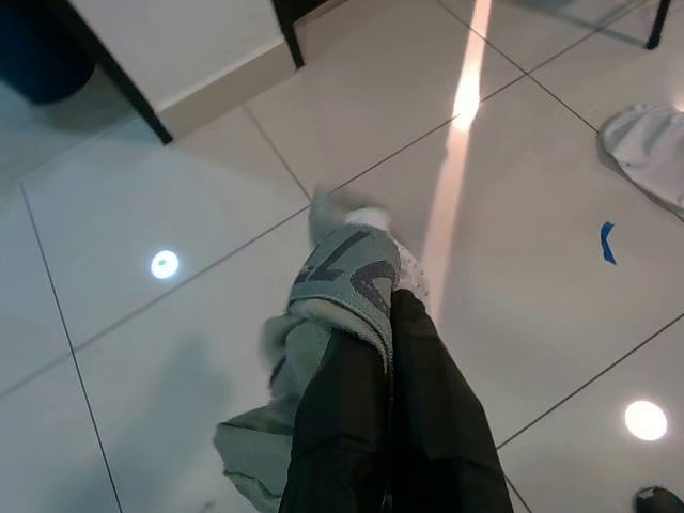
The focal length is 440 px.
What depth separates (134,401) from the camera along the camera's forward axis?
2.584 feet

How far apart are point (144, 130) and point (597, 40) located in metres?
1.047

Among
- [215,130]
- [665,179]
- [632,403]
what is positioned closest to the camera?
[632,403]

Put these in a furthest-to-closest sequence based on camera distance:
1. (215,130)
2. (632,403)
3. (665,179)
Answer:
(215,130) > (665,179) > (632,403)

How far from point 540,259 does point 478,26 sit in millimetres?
595

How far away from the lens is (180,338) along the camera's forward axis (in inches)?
32.23

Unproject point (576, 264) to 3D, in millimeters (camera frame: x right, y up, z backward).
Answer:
(409, -11, -783)

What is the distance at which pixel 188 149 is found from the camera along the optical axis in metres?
0.973

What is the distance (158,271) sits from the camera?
34.27 inches

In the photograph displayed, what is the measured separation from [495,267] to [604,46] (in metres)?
0.588

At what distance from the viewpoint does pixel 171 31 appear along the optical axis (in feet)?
2.658

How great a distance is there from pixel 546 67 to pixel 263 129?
0.637 meters

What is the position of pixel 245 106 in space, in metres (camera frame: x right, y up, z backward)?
(-0.239, 0.351, -1.000)

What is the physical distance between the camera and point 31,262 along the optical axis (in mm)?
916

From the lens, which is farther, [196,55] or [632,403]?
[196,55]

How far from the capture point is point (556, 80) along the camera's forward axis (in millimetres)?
935

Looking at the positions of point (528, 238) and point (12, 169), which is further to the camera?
point (12, 169)

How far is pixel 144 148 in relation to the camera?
98.9 centimetres

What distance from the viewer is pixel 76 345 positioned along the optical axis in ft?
2.753

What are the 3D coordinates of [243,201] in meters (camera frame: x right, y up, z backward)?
(-0.220, 0.118, -0.904)

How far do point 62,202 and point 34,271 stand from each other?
0.537 ft

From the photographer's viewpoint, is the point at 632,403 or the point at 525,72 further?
the point at 525,72

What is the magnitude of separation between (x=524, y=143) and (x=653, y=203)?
259 mm
